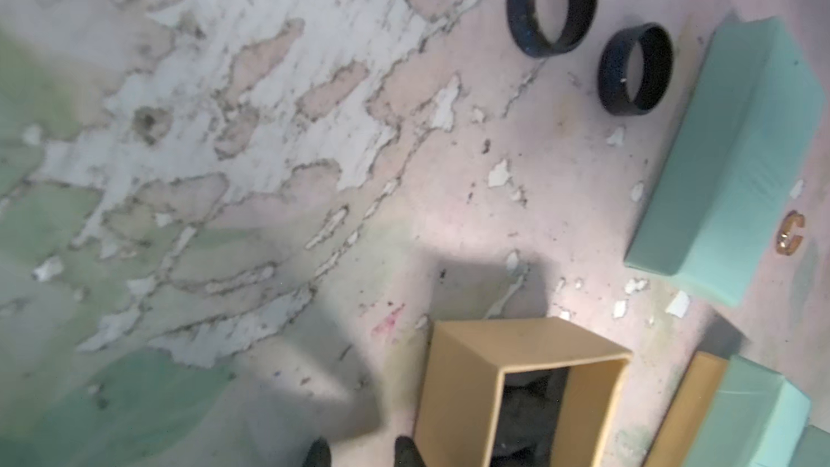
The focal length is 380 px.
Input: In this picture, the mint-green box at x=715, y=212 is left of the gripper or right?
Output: right
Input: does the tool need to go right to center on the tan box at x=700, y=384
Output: yes
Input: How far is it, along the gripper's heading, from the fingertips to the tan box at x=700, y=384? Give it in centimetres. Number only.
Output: 5.5
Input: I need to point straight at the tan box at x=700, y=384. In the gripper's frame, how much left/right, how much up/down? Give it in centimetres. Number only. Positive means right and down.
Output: 14.7, 4.1
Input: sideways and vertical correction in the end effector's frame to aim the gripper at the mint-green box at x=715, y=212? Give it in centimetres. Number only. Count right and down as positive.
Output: 10.8, -4.1
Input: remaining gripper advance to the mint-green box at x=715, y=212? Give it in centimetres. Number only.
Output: 4.2
